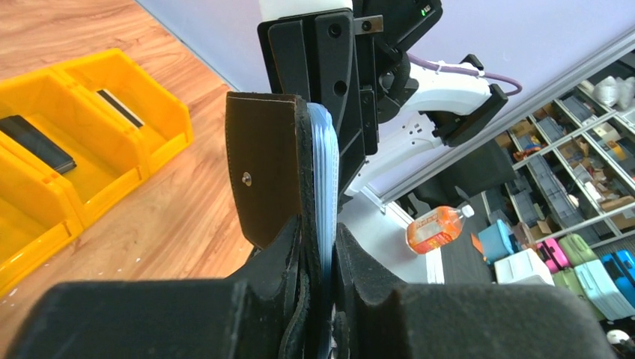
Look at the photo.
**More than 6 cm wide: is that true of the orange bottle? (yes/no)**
yes

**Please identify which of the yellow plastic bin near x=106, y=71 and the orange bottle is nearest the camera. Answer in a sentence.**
Of the yellow plastic bin near x=106, y=71 and the orange bottle, the one in front from the camera's view is the yellow plastic bin.

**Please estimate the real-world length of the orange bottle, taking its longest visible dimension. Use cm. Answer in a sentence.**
The longest measurement of the orange bottle is around 20.6 cm.

